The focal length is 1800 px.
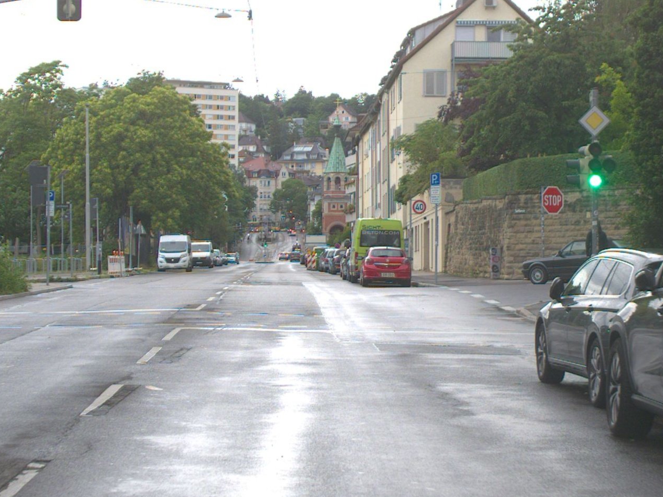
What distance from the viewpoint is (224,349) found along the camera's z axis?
23.5 m

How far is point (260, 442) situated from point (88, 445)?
4.06ft

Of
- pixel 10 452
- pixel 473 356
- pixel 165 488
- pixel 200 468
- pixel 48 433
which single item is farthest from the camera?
pixel 473 356

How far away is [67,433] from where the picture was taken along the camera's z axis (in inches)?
539

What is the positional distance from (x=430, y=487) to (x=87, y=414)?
465cm

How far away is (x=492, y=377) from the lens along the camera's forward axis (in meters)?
20.0

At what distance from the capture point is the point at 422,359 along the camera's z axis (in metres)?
22.5

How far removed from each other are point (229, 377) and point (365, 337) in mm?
7738

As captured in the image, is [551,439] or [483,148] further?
[483,148]

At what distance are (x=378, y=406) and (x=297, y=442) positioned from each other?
9.79 feet

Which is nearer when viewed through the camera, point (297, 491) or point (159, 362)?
point (297, 491)

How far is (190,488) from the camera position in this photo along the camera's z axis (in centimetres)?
1089

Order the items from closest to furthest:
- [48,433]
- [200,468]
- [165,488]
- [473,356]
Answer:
[165,488] < [200,468] < [48,433] < [473,356]

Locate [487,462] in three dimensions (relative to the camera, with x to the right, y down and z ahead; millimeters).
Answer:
(1062, 1448, 12247)

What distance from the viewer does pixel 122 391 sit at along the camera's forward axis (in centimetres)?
1711

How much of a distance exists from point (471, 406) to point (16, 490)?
6745mm

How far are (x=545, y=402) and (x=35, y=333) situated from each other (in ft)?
40.7

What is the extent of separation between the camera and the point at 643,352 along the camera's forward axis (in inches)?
536

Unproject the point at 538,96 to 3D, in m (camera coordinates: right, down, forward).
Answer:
(7.24, -5.29, 63.19)

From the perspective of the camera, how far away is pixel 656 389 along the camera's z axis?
44.7ft

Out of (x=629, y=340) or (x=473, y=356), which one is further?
(x=473, y=356)

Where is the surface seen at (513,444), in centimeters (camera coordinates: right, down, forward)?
(138, 147, 1361)

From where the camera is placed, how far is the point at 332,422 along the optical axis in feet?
47.8
